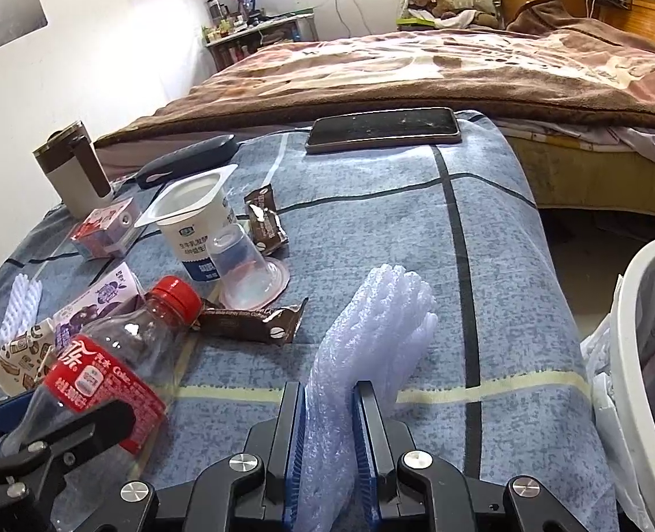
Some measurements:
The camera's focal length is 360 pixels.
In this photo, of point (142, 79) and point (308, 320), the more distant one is point (142, 79).
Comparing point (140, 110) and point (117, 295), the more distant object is point (140, 110).
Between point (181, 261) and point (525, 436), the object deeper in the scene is point (181, 261).
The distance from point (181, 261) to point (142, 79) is 1977 millimetres.
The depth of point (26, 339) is 184 millimetres.
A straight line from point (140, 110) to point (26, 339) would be 1894 millimetres long.
